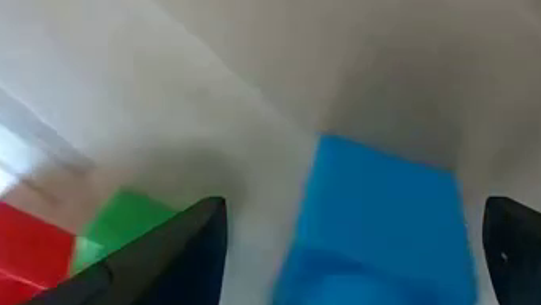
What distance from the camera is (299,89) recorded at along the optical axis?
11.0 centimetres

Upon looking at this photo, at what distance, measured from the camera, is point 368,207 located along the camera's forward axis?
0.096 metres

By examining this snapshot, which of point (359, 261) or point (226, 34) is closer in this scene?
point (359, 261)

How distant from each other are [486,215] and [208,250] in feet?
0.185

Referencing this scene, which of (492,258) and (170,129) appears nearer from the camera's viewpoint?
(492,258)

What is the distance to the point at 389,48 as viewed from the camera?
0.331ft

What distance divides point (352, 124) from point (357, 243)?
3.2 cm

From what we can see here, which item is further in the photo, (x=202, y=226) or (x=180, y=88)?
(x=180, y=88)

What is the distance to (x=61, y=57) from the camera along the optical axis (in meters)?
0.120

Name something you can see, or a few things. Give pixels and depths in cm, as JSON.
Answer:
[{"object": "green block", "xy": [129, 224], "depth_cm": 12.4}, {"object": "red block", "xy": [2, 256], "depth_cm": 13.1}, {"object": "upright blue block", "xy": [367, 264], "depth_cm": 8.4}]

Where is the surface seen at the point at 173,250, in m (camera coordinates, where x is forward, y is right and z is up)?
(0.079, -0.014, -0.015)

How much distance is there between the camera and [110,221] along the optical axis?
0.403ft

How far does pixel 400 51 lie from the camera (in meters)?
0.101

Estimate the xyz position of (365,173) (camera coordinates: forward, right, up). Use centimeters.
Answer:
(10.4, 1.9, -0.4)

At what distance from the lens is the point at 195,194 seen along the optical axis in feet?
0.424

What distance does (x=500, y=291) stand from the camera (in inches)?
3.77
